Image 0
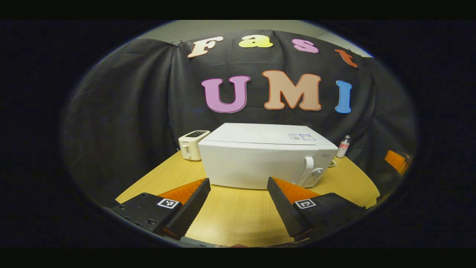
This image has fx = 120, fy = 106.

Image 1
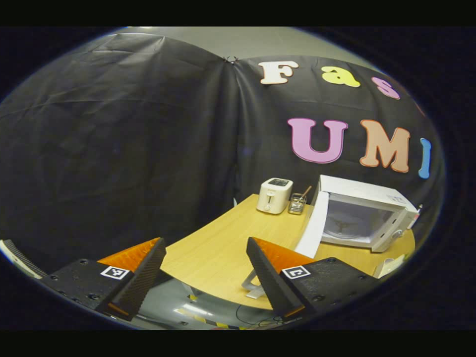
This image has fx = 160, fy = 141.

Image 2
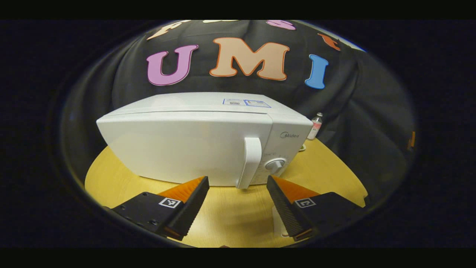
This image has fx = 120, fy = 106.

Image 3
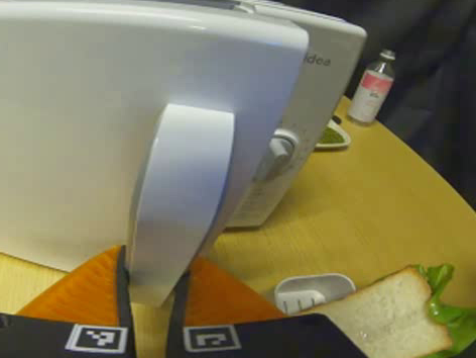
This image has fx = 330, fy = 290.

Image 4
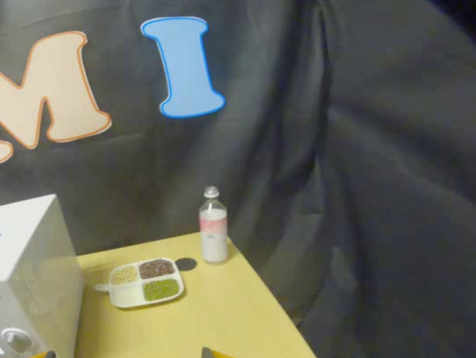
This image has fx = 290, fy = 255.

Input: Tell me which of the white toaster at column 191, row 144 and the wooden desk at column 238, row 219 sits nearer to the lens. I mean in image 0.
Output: The wooden desk.
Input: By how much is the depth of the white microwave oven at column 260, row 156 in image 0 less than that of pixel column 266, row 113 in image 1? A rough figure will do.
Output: 52 cm.
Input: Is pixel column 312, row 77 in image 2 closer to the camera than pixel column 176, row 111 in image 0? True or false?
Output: True.
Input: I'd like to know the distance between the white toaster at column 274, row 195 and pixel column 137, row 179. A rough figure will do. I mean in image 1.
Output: 54 cm.
